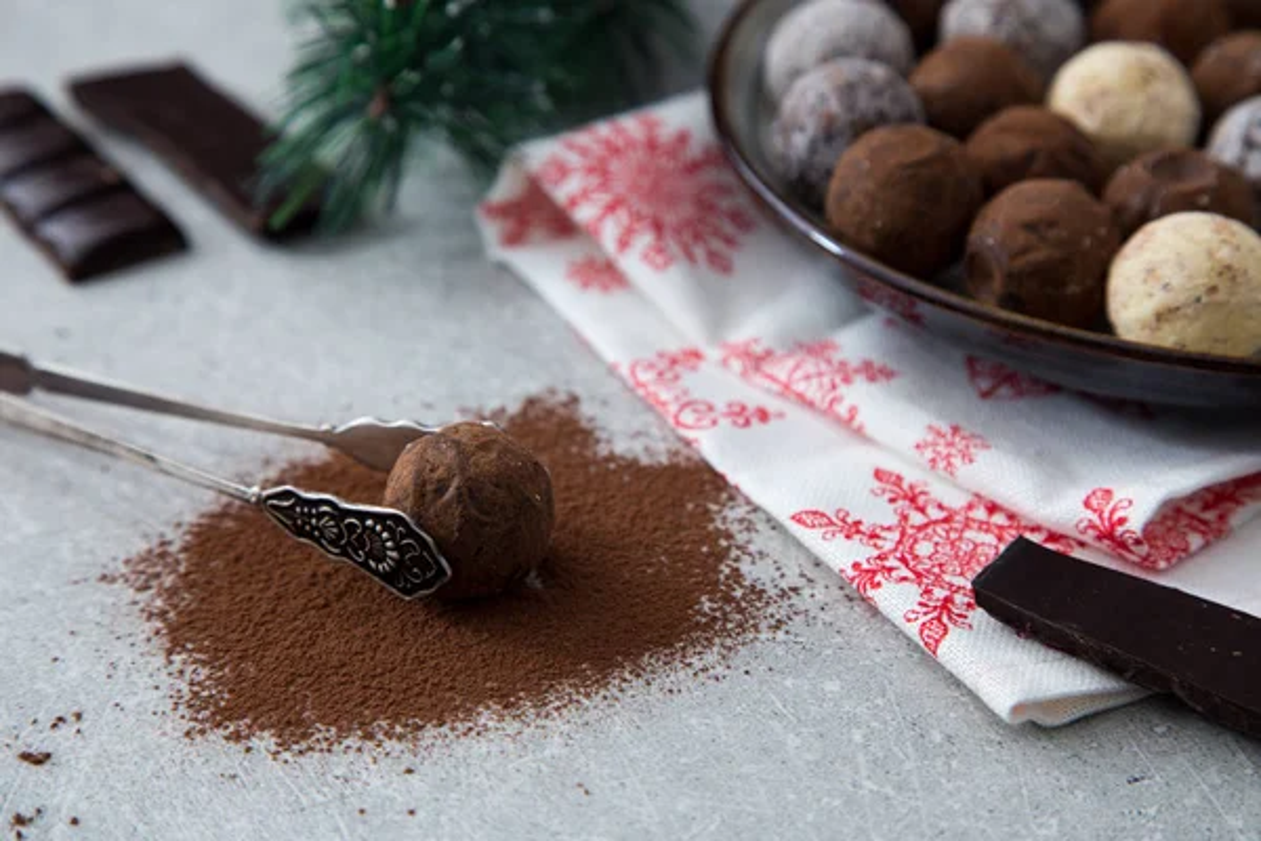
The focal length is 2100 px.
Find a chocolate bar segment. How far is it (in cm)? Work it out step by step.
Pixel: (194, 137)
Opposite edges: (80, 76), (314, 226)
Span in pixels = √((314 − 80)² + (226 − 76)²) = 278 px
Actual span ≈ 6.4 cm
Depth = focal length × actual span ÷ span in pixels = 2100 × 6.4 ÷ 278 = 48.3 cm
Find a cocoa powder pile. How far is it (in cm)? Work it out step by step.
Pixel: (450, 654)
Opposite edges: (167, 654), (740, 560)
Span in pixels = √((740 − 167)² + (654 − 560)²) = 581 px
Actual span ≈ 9.5 cm
Depth = focal length × actual span ÷ span in pixels = 2100 × 9.5 ÷ 581 = 34.3 cm
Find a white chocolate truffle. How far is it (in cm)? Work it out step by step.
Pixel: (1127, 99)
Opposite edges: (1051, 83), (1199, 118)
Span in pixels = √((1199 − 1051)² + (118 − 83)²) = 152 px
Actual span ≈ 2.9 cm
Depth = focal length × actual span ÷ span in pixels = 2100 × 2.9 ÷ 152 = 40.1 cm
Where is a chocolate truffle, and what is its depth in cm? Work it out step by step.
Pixel: (476, 505)
Opposite edges: (429, 436), (524, 577)
Span in pixels = √((524 − 429)² + (577 − 436)²) = 170 px
Actual span ≈ 2.7 cm
Depth = focal length × actual span ÷ span in pixels = 2100 × 2.7 ÷ 170 = 33.4 cm
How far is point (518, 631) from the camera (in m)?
0.341
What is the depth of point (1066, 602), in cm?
33.0
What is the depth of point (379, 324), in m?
0.428
